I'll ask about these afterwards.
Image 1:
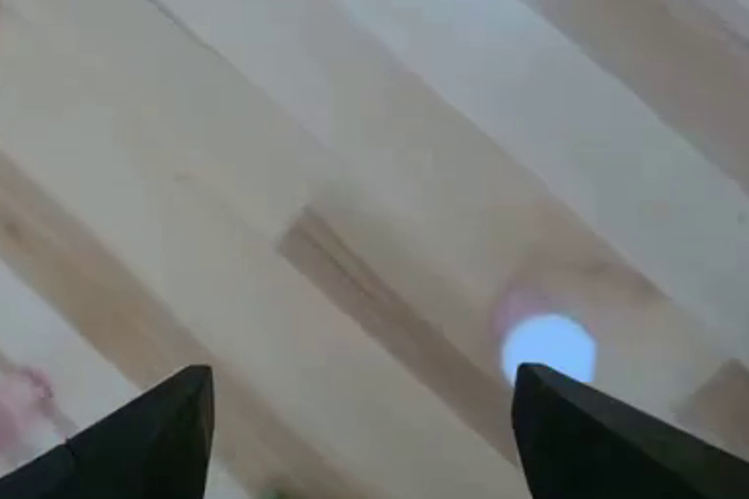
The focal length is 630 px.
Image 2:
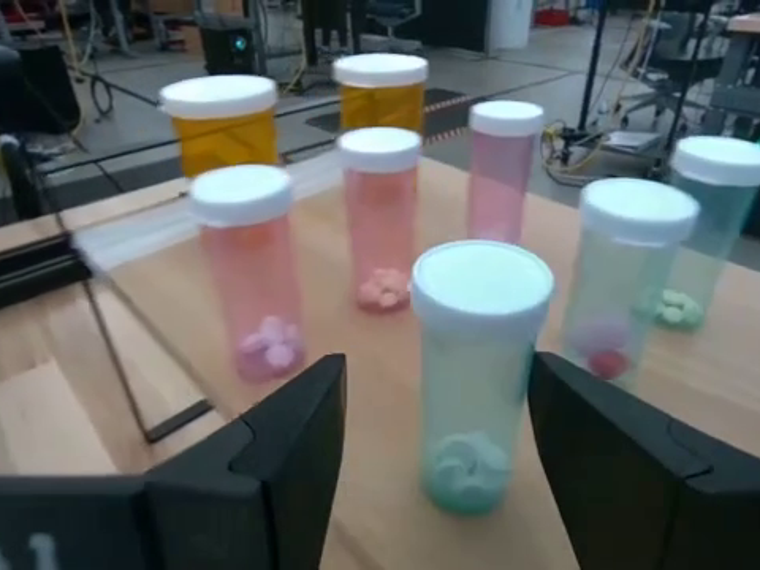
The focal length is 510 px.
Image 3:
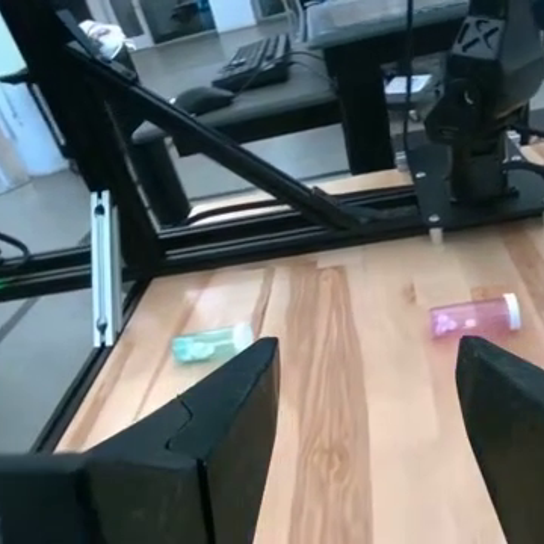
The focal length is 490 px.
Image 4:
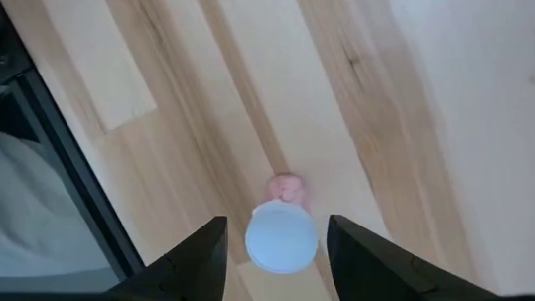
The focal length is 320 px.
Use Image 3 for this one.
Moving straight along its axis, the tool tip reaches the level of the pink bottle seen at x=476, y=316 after 23 centimeters.
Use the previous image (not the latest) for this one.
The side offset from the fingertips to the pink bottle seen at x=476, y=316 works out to 10 centimeters right.
